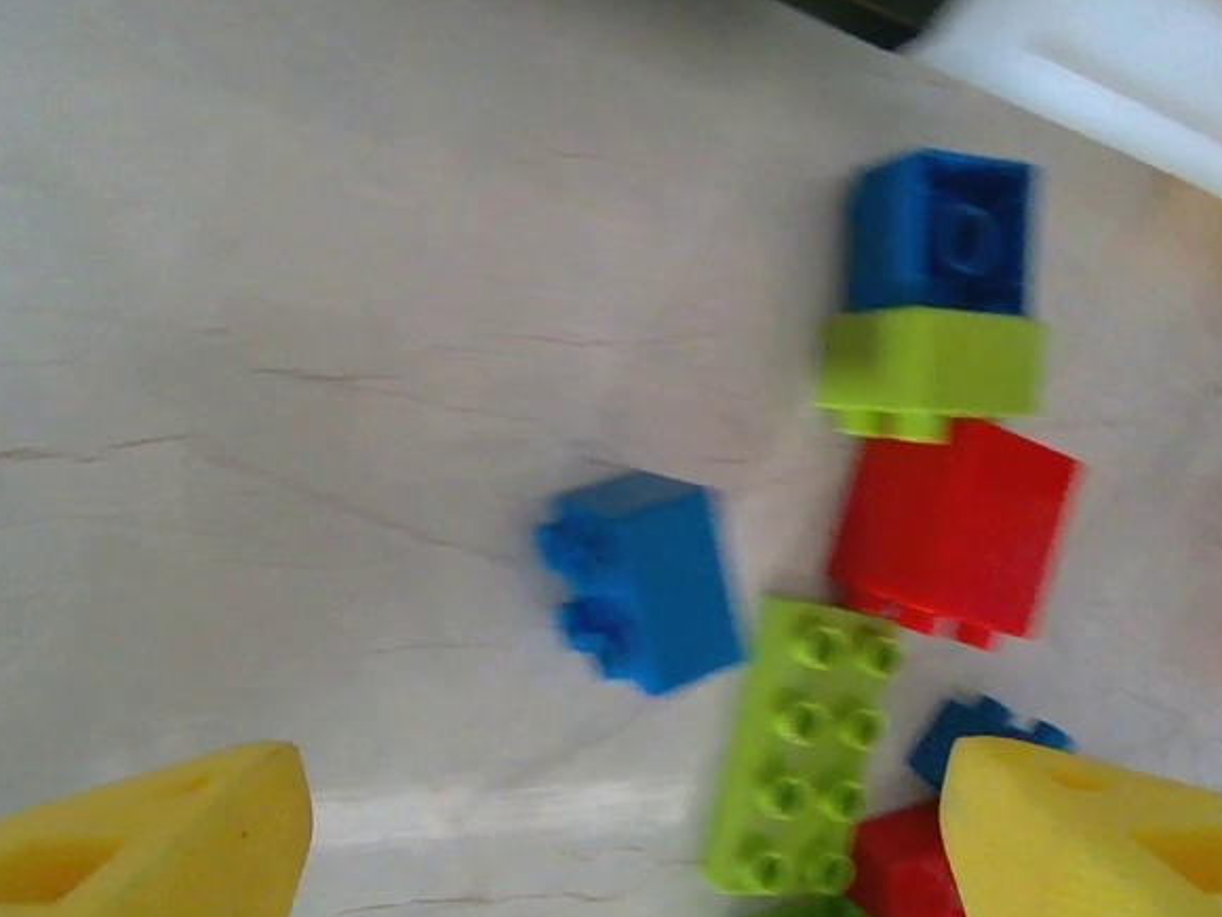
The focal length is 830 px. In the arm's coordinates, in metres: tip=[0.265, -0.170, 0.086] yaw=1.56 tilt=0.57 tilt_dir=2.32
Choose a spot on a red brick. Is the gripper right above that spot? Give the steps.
Red brick: at (951, 528)
Going straight down, the gripper lands at: (468, 636)
Offset right in the picture ~ 0.085 m
Offset up in the picture ~ 0.019 m
Picture right, in the arm's axes = (cos(yaw), sin(yaw)) = (cos(1.56), sin(1.56)) = (0.011, 1.000)
Picture up, in the arm's axes = (-sin(yaw), cos(yaw)) = (-1.000, 0.011)
Move = offset right * picture right + offset up * picture up = 0.085 * (0.011, 1.000) + 0.019 * (-1.000, 0.011) = (-0.018, 0.085) m
New position = tip + move = (0.265, -0.170) + (-0.018, 0.085) = (0.247, -0.085) m
Length of the move = sqrt((-0.018)**2 + 0.085**2) = 0.087 m
Lined up (within 0.02 m)? 0.087 >= 0.02, so no
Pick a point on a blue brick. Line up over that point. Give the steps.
Blue brick: at (641, 578)
Going straight down, the gripper lands at: (468, 636)
Offset right in the picture ~ 0.020 m
Offset up in the picture ~ 0.015 m
Picture right, in the arm's axes = (cos(yaw), sin(yaw)) = (cos(1.56), sin(1.56)) = (0.011, 1.000)
Picture up, in the arm's axes = (-sin(yaw), cos(yaw)) = (-1.000, 0.011)
Move = offset right * picture right + offset up * picture up = 0.020 * (0.011, 1.000) + 0.015 * (-1.000, 0.011) = (-0.015, 0.020) m
New position = tip + move = (0.265, -0.170) + (-0.015, 0.020) = (0.250, -0.150) m
Length of the move = sqrt((-0.015)**2 + 0.020**2) = 0.025 m
Lined up before the move (within 0.02 m)? 0.025 >= 0.02, so no
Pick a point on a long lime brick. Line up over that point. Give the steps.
Long lime brick: at (810, 749)
Going straight down, the gripper lands at: (468, 636)
Offset right in the picture ~ 0.069 m
Offset up in the picture ~ -0.030 m
Picture right, in the arm's axes = (cos(yaw), sin(yaw)) = (cos(1.56), sin(1.56)) = (0.011, 1.000)
Picture up, in the arm's axes = (-sin(yaw), cos(yaw)) = (-1.000, 0.011)
Move = offset right * picture right + offset up * picture up = 0.069 * (0.011, 1.000) + (-0.030) * (-1.000, 0.011) = (0.031, 0.069) m
New position = tip + move = (0.265, -0.170) + (0.031, 0.069) = (0.296, -0.101) m
Length of the move = sqrt(0.031**2 + 0.069**2) = 0.076 m
Lined up before the move (within 0.02 m)? 0.076 >= 0.02, so no
